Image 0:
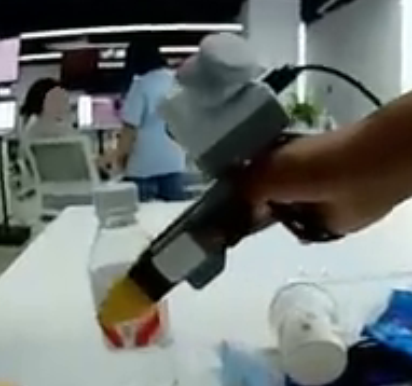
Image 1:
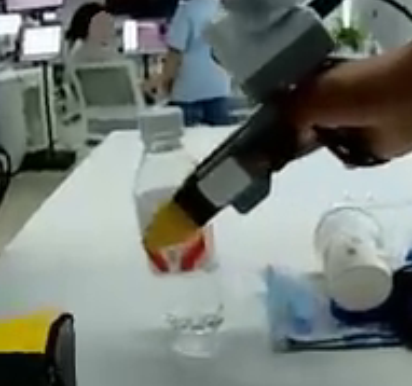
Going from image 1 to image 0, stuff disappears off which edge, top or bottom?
bottom

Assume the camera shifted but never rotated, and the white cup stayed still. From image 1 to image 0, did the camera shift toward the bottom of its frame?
no

